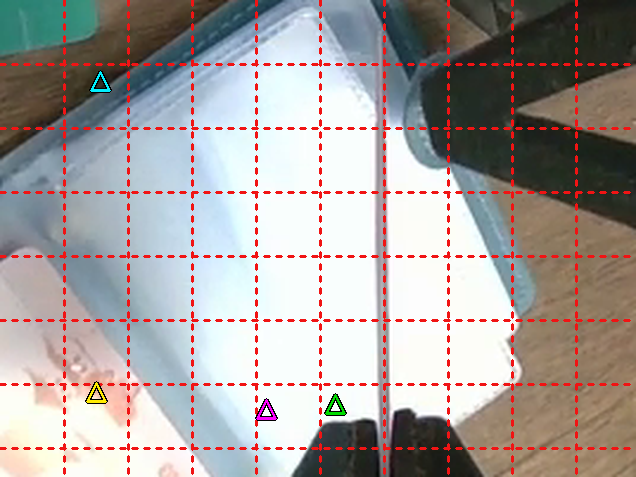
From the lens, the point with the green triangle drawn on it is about 0.184 meters away.
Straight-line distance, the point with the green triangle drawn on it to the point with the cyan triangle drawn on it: 0.075 meters.
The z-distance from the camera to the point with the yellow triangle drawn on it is 0.160 meters.
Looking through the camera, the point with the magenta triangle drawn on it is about 0.178 meters away.
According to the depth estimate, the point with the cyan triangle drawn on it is 0.161 meters from the camera.
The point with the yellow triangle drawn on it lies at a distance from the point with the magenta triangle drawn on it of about 0.033 meters.
